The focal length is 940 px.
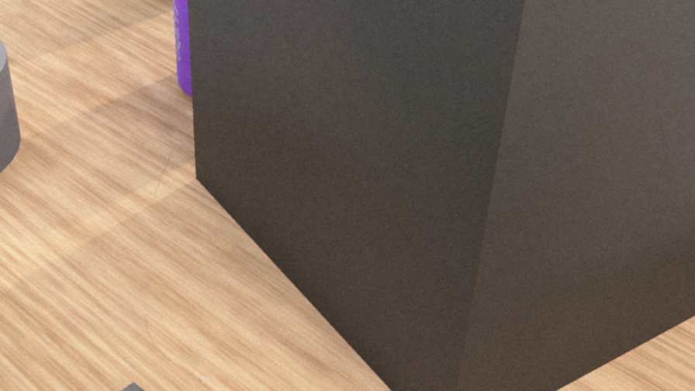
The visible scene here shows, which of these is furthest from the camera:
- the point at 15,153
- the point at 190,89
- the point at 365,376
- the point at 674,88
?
the point at 190,89

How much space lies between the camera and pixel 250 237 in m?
0.436

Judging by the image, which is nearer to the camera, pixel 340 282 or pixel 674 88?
pixel 674 88

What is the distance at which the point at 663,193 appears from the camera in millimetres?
335

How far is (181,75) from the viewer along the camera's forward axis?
52.9cm

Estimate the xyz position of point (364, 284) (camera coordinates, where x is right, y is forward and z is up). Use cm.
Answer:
(0.6, 35.7, -3.4)

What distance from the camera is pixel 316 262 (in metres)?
0.386

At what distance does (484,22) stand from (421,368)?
13.8 centimetres

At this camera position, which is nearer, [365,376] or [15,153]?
[365,376]

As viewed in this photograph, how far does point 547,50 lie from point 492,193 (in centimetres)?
4.5

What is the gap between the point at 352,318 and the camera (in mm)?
374

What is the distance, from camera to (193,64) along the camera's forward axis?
1.421ft

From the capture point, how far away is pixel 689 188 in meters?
0.345

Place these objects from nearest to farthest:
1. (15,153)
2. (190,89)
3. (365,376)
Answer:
(365,376) → (15,153) → (190,89)

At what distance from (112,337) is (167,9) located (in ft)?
1.025

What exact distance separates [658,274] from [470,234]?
115mm

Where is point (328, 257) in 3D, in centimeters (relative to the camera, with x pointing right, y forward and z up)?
(-0.8, 37.6, -2.5)

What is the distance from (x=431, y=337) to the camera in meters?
0.327

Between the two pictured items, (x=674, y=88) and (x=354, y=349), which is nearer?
(x=674, y=88)

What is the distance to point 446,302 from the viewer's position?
12.32 inches

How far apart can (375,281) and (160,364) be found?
92 millimetres

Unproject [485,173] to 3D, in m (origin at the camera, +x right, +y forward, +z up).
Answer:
(0.040, 0.275, 0.006)

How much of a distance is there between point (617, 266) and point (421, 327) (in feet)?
0.251
